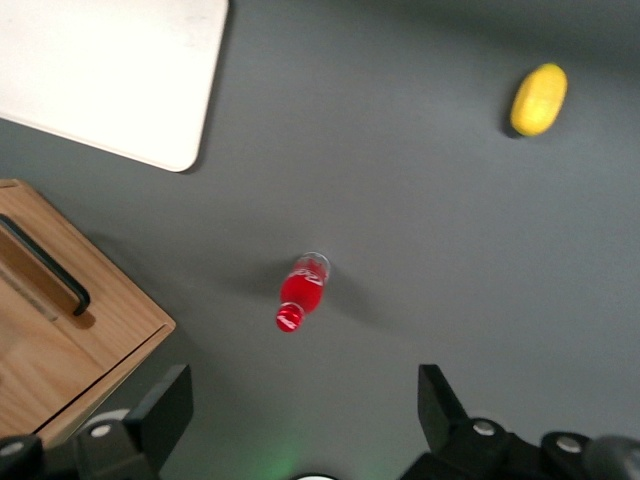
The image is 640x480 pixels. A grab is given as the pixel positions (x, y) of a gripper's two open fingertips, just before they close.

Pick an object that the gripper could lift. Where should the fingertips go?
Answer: [[271, 295], [318, 315]]

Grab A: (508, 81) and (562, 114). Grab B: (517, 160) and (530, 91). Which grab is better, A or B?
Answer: A

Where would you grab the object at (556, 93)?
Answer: [[500, 117], [568, 85]]

